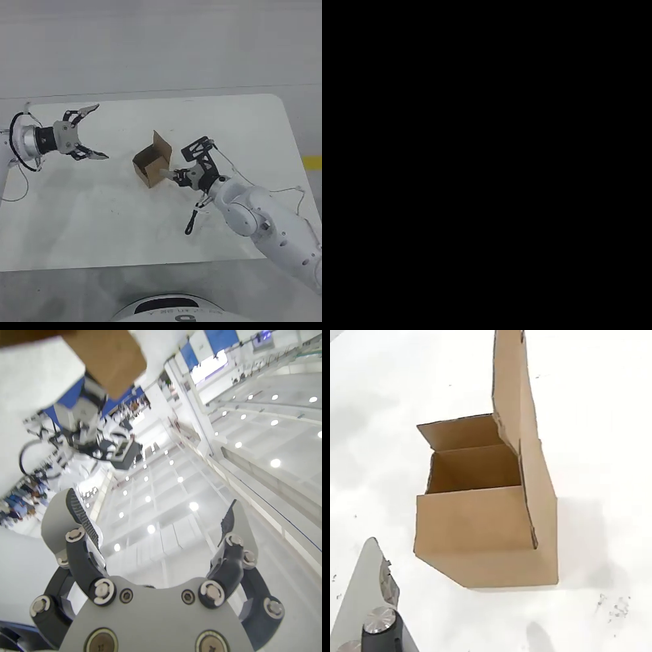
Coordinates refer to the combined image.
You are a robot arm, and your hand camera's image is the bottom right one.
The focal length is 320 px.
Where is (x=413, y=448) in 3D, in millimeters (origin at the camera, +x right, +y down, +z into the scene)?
(-88, -45, 377)

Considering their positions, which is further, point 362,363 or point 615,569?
point 362,363

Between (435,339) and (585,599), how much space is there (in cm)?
41.0

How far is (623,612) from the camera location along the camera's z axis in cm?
21.4

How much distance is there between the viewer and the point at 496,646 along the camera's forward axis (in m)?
0.236

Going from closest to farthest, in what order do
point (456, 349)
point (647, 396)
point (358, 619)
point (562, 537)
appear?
point (358, 619) < point (562, 537) < point (647, 396) < point (456, 349)

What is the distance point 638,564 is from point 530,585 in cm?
8.7

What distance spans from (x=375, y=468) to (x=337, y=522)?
0.228 ft

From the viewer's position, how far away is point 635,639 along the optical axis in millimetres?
202

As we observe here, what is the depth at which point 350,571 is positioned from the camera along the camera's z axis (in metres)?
0.320

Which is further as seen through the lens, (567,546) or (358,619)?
(567,546)

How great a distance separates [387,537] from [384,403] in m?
0.191

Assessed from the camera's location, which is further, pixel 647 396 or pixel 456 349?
pixel 456 349

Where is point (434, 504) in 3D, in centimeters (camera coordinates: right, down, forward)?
(-3.7, 0.9, 20.5)

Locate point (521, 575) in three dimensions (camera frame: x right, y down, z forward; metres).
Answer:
(0.018, 0.062, 0.227)

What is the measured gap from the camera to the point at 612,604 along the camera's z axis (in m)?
0.220

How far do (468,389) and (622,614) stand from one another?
1.003 ft

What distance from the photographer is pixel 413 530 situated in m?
0.319

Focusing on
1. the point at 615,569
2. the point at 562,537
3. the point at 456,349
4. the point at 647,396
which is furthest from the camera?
the point at 456,349

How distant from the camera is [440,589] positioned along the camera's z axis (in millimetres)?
278

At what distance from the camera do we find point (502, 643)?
0.236 metres

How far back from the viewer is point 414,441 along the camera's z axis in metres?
0.382

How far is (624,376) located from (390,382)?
0.983 feet
